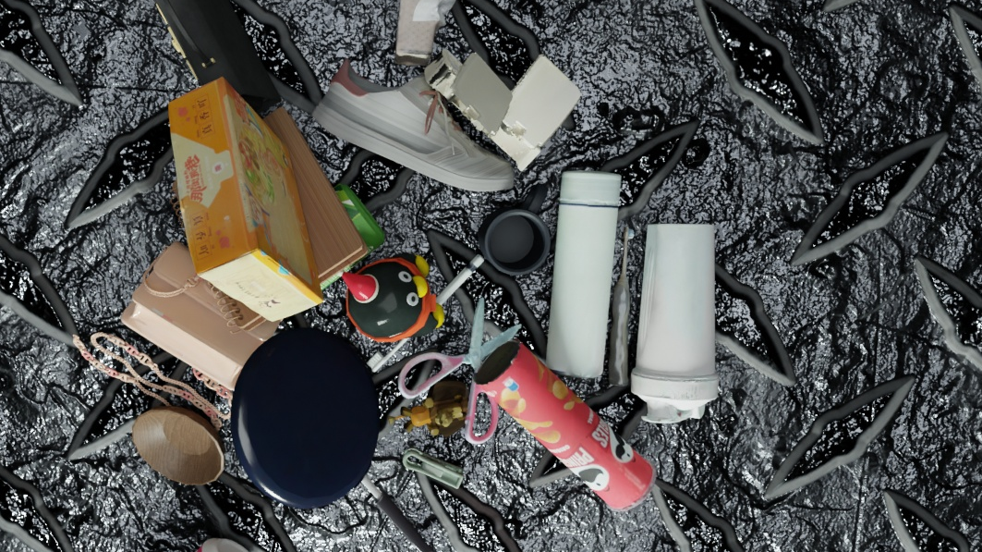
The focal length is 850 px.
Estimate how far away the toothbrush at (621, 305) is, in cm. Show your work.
Opposite edges: (625, 225), (621, 386)
Real size across the view ≈ 18.7 cm
Size in the image = √((625 − 621)² + (386 − 225)²) = 161 px
Distance = focal length × real size ÷ size in the image = 850 × 18.7 ÷ 161 = 98.7 cm
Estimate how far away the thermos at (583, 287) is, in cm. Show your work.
Opposite edges: (592, 171), (573, 376)
Real size across the view ≈ 23.3 cm
Size in the image = √((592 − 573)² + (376 − 171)²) = 206 px
Distance = focal length × real size ÷ size in the image = 850 × 23.3 ÷ 206 = 96.1 cm
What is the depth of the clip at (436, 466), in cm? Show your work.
Opposite edges: (402, 455), (464, 481)
Real size across the view ≈ 8.0 cm
Size in the image = √((464 − 402)² + (481 − 455)²) = 67 px
Distance = focal length × real size ÷ size in the image = 850 × 8.0 ÷ 67 = 101.5 cm
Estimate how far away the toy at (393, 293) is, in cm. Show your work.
Opposite edges: (346, 314), (430, 287)
Real size across the view ≈ 9.7 cm
Size in the image = √((430 − 346)² + (314 − 287)²) = 88 px
Distance = focal length × real size ÷ size in the image = 850 × 9.7 ÷ 88 = 93.7 cm
